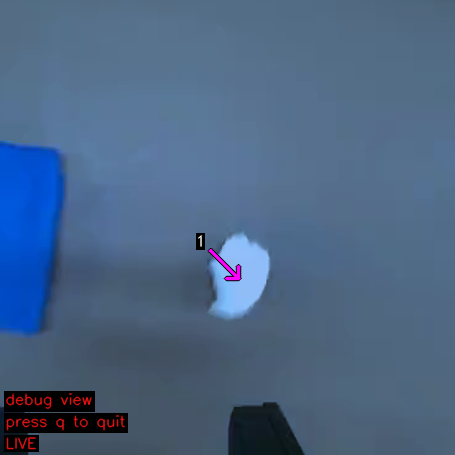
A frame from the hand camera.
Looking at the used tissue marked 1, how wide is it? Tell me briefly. I'd put it at 0.061 metres.
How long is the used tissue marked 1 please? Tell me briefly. Best guess, 0.087 metres.
